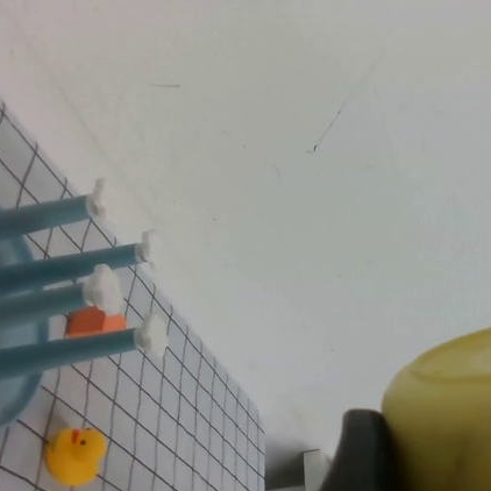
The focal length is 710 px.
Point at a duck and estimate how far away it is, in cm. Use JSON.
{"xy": [73, 454], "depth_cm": 63.1}
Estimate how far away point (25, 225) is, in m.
0.520
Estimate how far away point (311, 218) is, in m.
0.796
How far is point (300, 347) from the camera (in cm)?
101.3
